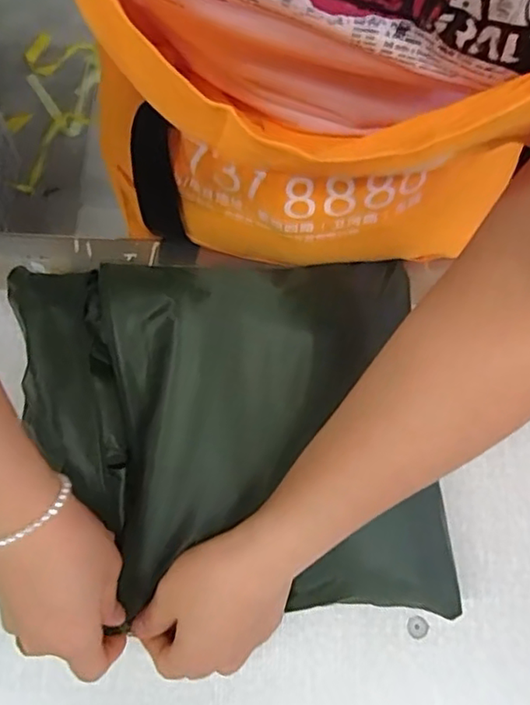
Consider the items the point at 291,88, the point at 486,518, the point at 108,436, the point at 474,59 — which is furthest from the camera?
the point at 486,518

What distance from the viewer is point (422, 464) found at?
0.288m

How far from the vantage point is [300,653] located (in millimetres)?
393

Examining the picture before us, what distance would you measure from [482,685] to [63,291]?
0.383m

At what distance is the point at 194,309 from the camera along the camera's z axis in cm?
37.7

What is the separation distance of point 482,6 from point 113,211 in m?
1.298

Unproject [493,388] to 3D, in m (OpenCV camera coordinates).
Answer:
(0.103, 0.016, 0.269)

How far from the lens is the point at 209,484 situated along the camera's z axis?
363 mm

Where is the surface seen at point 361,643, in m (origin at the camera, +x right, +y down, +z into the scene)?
(0.065, 0.197, 0.398)

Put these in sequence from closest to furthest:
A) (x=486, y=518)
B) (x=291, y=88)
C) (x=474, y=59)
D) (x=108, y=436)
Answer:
1. (x=474, y=59)
2. (x=291, y=88)
3. (x=108, y=436)
4. (x=486, y=518)

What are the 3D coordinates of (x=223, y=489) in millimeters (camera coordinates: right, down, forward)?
(-26, 85, 364)

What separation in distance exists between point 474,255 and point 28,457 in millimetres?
235

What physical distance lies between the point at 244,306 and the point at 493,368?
0.166 m

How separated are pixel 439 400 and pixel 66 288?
245mm

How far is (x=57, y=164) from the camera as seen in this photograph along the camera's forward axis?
1418 millimetres

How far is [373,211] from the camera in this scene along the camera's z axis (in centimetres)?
37.8

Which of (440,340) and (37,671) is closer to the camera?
(440,340)

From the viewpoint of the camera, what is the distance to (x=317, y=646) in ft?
1.294

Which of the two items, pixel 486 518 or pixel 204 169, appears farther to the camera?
pixel 486 518

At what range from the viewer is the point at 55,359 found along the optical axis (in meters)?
0.376

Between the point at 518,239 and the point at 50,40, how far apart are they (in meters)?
1.641

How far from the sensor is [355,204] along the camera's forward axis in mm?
369

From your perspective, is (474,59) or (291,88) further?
(291,88)
